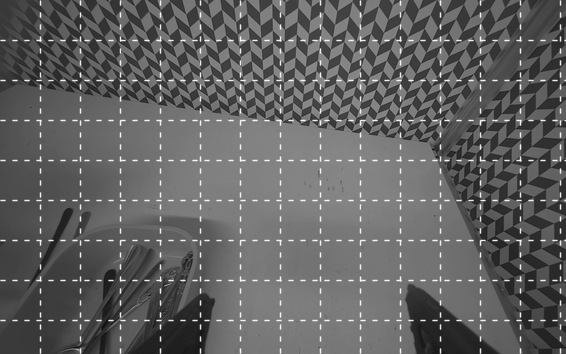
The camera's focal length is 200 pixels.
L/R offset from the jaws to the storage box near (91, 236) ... left 10.6 inches
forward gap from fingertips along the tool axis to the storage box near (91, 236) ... 5.5 inches
